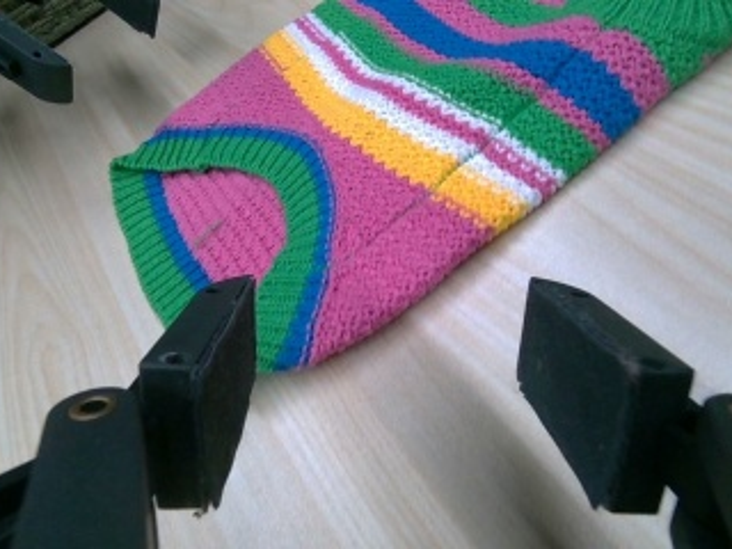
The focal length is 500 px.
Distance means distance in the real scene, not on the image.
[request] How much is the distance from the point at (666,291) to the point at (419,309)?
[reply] 0.067 metres
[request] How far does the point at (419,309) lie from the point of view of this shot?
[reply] 0.156 metres
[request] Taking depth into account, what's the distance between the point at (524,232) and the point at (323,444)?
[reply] 0.090 metres
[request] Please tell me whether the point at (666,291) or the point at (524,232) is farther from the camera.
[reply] The point at (524,232)
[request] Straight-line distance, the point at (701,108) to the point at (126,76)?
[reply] 0.292 metres
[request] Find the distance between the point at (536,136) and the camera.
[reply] 0.167 metres
